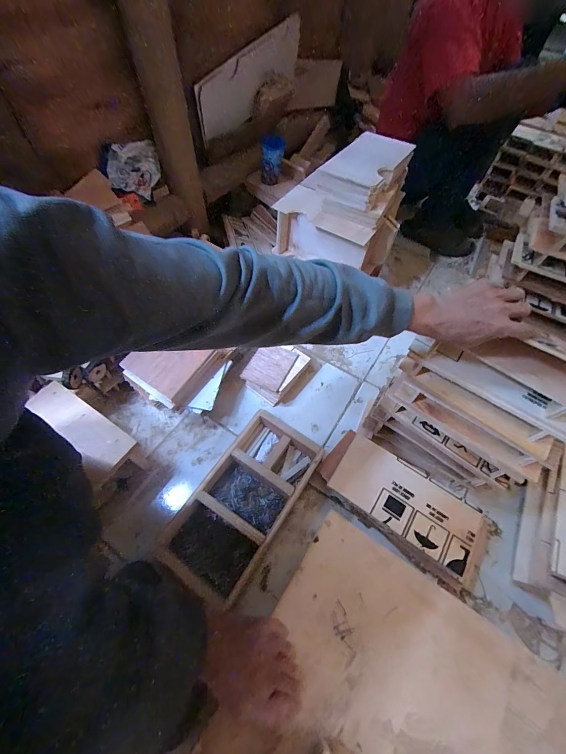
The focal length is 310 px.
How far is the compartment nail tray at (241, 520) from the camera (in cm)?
60.0
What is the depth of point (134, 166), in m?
0.681
